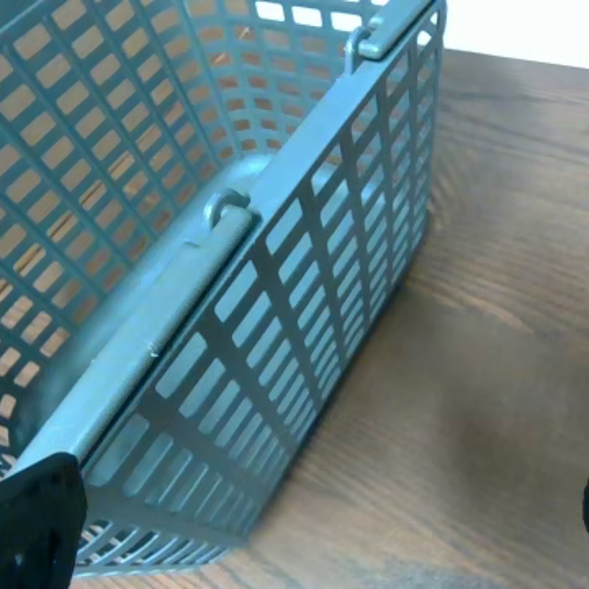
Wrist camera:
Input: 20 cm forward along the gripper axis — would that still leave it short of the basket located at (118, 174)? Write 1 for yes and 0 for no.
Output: 1
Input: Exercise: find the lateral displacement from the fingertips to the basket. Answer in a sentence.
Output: I'd say 18.3 cm left.
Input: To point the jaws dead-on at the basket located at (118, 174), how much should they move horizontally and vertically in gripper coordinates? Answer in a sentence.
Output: It's 18.3 cm left and 3.4 cm down in the gripper's frame.
